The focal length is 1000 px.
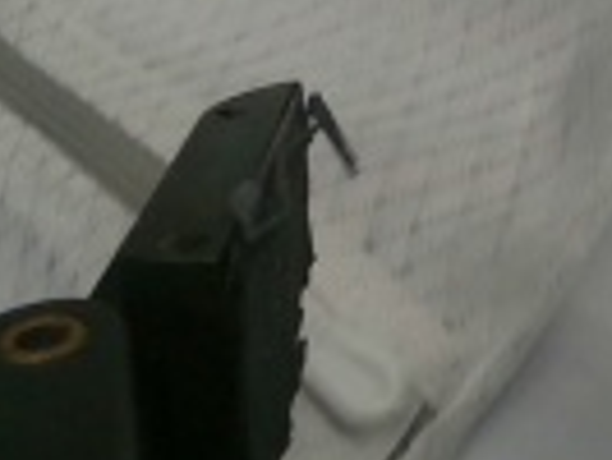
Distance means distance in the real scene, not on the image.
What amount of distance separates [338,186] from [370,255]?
0.013m

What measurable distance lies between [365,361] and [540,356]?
0.027 meters

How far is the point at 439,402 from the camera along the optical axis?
15.3cm

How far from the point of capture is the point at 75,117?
0.581 feet

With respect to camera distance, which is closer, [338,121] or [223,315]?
[223,315]

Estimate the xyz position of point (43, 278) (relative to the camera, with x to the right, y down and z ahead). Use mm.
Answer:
(-41, 7, 170)

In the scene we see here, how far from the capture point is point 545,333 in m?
0.155

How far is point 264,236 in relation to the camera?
0.266ft

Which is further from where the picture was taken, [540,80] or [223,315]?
[540,80]

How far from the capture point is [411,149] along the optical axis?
163 millimetres

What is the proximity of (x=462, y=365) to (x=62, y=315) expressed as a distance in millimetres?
91

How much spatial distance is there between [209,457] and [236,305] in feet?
0.039

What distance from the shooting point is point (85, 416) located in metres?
0.065

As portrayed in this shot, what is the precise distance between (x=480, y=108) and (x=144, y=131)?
2.23 inches

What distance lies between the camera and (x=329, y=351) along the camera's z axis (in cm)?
15.4

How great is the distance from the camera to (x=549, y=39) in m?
0.163

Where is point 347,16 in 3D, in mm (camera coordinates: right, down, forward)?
(8, -38, 174)

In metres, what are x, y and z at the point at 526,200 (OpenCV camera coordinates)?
(0.036, -0.005, 0.158)

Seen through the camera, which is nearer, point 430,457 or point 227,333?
point 227,333

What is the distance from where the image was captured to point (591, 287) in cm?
15.6
